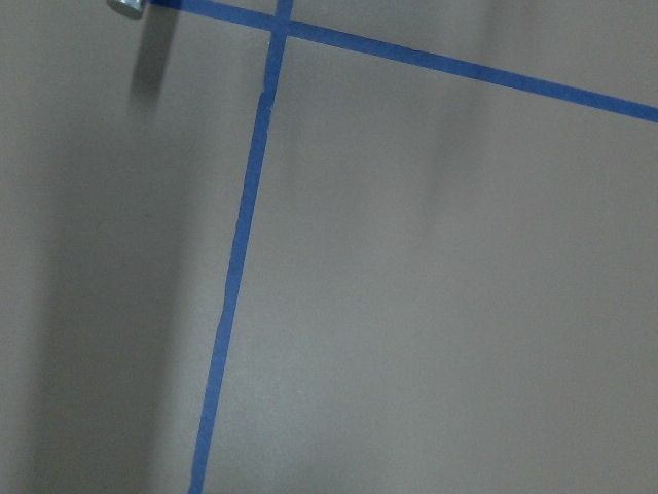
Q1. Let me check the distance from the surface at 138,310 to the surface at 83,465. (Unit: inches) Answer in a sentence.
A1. Measured point to point, the surface at 138,310 and the surface at 83,465 are 4.5in apart.

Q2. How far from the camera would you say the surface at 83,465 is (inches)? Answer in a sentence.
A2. The range from the camera to the surface at 83,465 is 12.8in.

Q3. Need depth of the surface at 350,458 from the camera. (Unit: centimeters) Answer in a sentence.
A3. The surface at 350,458 is at a depth of 34.6cm.

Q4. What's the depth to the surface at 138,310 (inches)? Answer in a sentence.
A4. From the viewpoint of this photo, the surface at 138,310 is 12.6in away.

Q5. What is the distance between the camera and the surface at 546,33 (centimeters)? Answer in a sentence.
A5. In this image, the depth of the surface at 546,33 is roughly 33.1cm.

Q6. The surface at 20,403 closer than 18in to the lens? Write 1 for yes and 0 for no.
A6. 1

